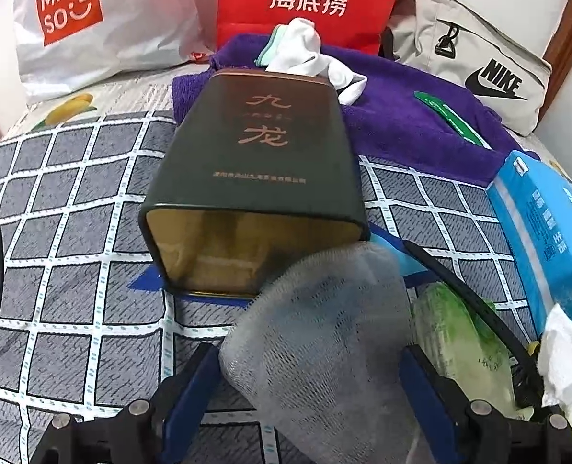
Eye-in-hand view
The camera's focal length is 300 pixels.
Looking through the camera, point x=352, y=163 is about 0.115 metres away.
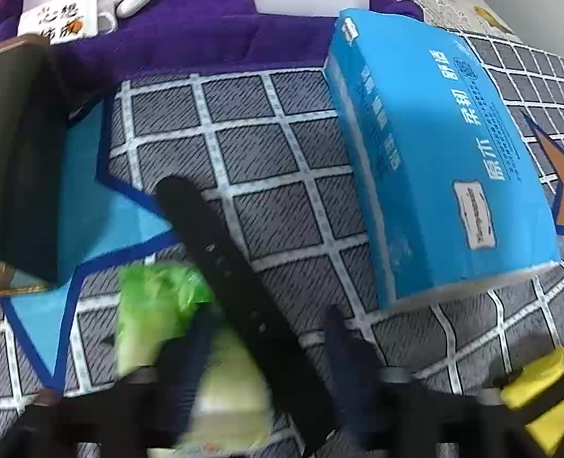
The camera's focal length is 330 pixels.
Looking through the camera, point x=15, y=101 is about 0.098 metres away.
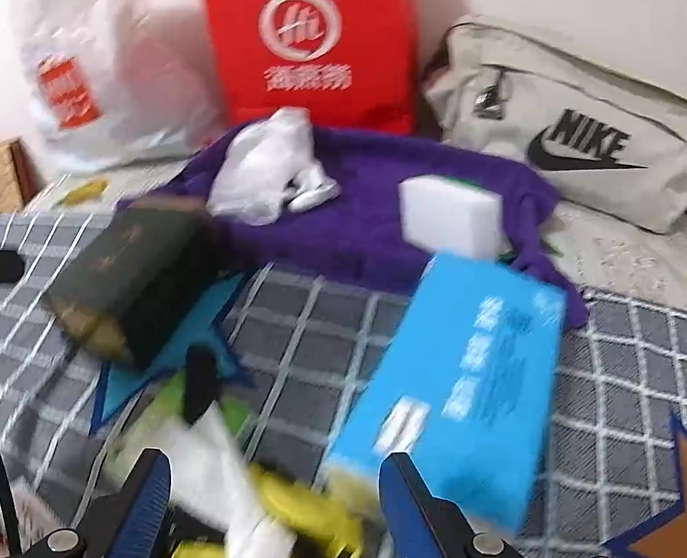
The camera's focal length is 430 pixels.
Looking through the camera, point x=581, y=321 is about 0.285 metres away.
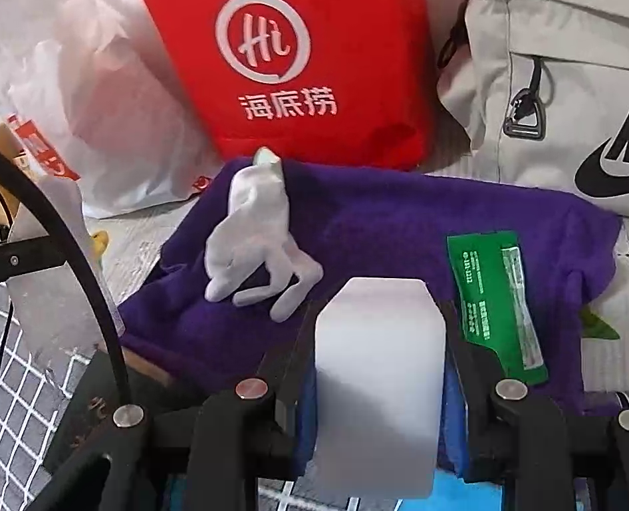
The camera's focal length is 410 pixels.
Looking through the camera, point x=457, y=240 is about 0.302 metres away.
